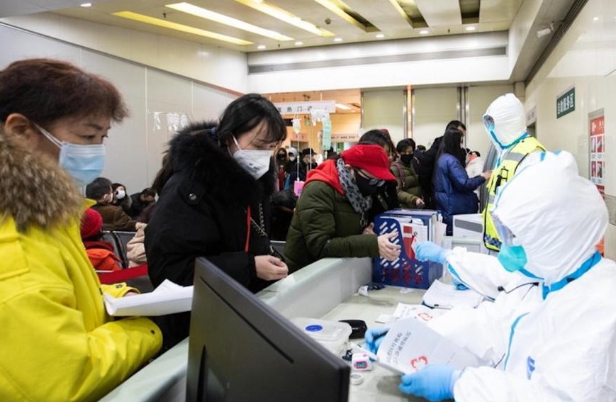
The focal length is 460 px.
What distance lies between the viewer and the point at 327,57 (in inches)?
359

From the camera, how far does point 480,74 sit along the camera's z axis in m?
8.34

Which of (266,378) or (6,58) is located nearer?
(266,378)

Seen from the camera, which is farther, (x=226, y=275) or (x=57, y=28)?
(x=57, y=28)

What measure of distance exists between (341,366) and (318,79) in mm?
9208

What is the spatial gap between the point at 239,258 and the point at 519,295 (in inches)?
32.9

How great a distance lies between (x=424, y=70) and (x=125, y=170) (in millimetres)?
5532

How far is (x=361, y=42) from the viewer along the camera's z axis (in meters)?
8.92

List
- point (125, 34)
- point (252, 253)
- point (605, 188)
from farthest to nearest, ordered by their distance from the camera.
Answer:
point (125, 34), point (605, 188), point (252, 253)

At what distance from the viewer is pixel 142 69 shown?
7.29 m

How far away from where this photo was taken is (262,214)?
1.77 m

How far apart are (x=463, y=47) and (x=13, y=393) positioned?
888 centimetres

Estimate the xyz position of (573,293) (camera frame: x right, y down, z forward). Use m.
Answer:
(0.57, 0.20, 1.02)

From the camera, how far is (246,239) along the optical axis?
161 centimetres

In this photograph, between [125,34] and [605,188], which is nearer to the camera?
[605,188]

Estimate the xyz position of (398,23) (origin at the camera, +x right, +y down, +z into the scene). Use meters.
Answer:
(1.47, -2.90, 7.54)

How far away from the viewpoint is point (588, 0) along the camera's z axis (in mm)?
4040

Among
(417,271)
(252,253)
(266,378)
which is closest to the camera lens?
(266,378)

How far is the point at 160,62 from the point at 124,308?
7.42 m

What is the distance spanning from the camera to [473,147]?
914 centimetres

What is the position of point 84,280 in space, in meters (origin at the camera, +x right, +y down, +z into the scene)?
(-0.43, 0.15, 0.89)

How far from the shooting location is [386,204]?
2.35 m

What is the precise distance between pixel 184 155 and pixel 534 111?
23.1ft
